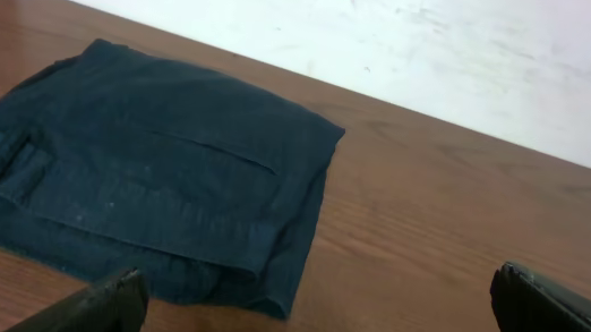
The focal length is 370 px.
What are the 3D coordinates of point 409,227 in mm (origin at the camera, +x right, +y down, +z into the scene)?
(115, 61, 364)

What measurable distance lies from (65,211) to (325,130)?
0.239 metres

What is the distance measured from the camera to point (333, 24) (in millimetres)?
538

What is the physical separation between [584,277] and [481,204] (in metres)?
0.124

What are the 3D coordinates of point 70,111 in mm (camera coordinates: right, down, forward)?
(-170, -41, 287)

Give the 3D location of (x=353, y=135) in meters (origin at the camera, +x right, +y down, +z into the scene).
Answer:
(0.078, -0.041, 0.481)

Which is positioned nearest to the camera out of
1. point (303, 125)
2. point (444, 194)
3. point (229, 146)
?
point (229, 146)

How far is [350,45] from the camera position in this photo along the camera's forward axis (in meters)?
0.550

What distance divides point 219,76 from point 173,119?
10.4 centimetres

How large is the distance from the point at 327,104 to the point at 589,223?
0.382 meters

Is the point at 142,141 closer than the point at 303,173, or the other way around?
the point at 142,141

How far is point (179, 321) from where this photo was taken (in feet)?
0.782

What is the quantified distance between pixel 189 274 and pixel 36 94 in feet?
0.625

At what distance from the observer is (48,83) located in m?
0.319

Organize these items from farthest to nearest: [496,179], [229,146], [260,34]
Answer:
[260,34] > [496,179] > [229,146]

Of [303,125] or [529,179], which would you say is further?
[529,179]

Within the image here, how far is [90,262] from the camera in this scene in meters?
0.238

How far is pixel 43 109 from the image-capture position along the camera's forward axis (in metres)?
0.282

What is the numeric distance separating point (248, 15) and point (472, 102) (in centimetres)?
37.5

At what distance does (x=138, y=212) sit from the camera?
0.838 feet

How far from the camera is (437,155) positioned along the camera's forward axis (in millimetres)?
493

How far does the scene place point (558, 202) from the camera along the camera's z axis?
47.6 cm

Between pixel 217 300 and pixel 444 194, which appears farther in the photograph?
pixel 444 194
